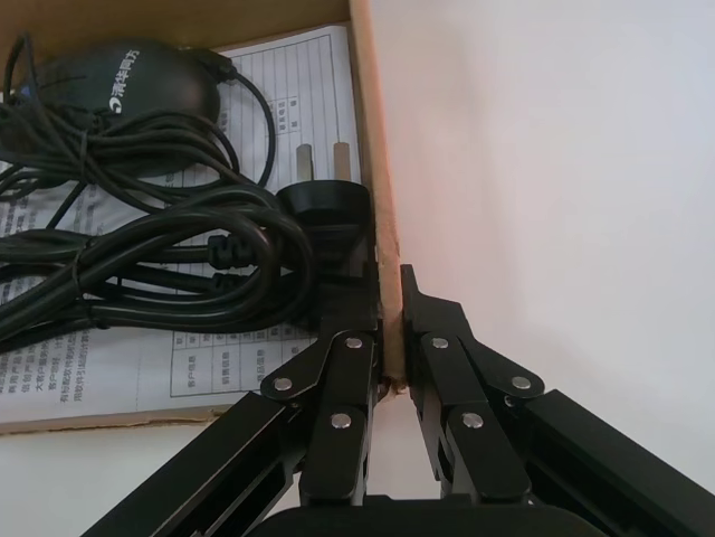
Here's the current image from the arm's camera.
Operator: When you look at this photo, can you tell me which of the two, point (69, 286) or point (131, 158), is positioned farther away from the camera that took it?
Robot: As for point (69, 286) and point (131, 158), the farther away is point (131, 158).
Operator: Estimate the camera's range to point (516, 384).
Robot: In camera coordinates, point (516, 384) has a depth of 10.0 cm.
Operator: Tell me if point (118, 441) is beyond 39 cm from the camera.
Robot: no
